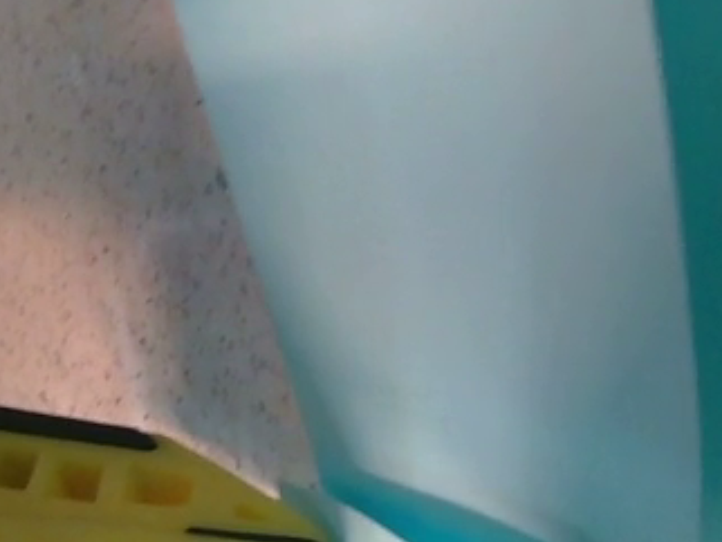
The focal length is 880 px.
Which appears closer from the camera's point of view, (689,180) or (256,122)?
(689,180)

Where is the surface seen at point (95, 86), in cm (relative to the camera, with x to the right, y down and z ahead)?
(-6.1, -4.3, 22.3)

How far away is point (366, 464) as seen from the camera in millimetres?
141

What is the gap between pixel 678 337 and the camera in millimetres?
86

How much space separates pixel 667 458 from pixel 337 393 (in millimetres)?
66

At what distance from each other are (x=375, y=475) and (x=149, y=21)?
11.0 centimetres

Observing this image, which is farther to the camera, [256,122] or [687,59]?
[256,122]

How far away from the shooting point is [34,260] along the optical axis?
0.283 meters

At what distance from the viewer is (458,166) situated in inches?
4.27

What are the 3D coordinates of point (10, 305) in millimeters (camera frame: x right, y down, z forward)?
(-116, 13, 314)

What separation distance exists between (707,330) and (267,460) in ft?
0.383

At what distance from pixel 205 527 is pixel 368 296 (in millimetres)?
45

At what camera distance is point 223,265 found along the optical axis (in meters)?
0.186

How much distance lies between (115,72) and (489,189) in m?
0.133

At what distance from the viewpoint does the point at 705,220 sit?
0.275 ft

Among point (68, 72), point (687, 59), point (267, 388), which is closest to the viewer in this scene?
point (687, 59)

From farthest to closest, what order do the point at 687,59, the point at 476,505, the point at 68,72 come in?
the point at 68,72 > the point at 476,505 > the point at 687,59

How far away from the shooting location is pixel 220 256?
0.185 meters

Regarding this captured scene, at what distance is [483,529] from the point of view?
0.116m

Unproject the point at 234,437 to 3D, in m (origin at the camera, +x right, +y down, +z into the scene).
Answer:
(-0.027, 0.036, 0.194)

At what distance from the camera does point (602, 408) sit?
9.6 centimetres

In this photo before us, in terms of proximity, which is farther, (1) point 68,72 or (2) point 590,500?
(1) point 68,72

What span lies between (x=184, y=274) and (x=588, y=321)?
4.81 inches
